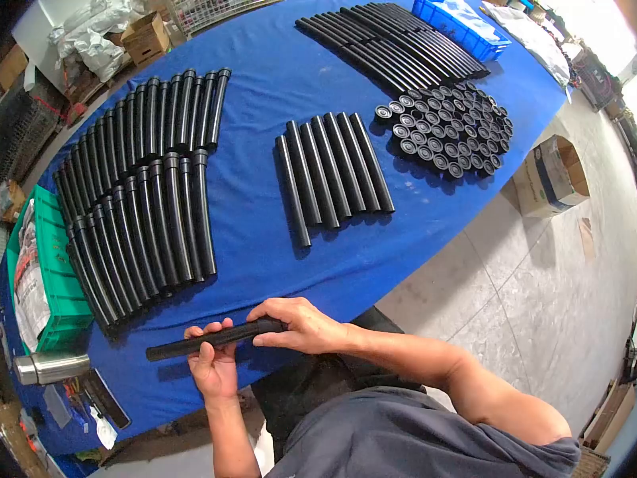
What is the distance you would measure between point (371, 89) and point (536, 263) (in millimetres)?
1459

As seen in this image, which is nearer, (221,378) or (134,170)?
(221,378)

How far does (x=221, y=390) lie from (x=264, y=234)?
27.5 centimetres

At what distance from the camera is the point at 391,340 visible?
339 mm

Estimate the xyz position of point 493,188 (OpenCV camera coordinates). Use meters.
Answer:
(0.412, -0.121, 0.458)

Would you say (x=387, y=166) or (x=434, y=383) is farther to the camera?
(x=387, y=166)

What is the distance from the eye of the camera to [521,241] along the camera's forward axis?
3.600 feet

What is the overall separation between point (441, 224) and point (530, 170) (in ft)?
3.952

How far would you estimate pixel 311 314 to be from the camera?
322 mm

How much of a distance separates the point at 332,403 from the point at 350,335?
159mm

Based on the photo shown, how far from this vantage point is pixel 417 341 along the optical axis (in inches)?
13.54

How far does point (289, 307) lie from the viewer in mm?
318

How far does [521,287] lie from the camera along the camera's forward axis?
105.4cm

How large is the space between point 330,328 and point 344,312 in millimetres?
82

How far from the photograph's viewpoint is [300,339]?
0.312 m

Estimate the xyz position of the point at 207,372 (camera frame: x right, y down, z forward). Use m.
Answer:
(-0.166, 0.197, 0.295)

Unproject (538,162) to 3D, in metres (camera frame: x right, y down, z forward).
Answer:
(1.218, -0.428, 0.880)

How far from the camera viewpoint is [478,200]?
450 mm

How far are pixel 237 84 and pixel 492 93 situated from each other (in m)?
0.698

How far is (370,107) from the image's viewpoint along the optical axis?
0.472 meters
